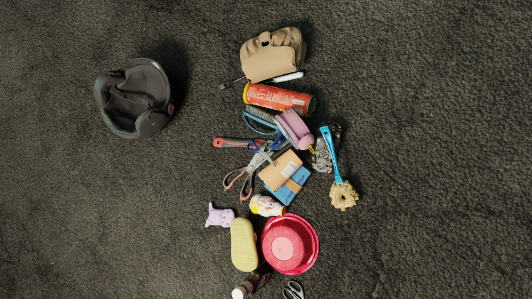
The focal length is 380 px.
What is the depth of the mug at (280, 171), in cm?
112.2
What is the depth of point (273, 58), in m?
1.091
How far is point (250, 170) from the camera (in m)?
1.218
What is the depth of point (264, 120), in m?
1.162
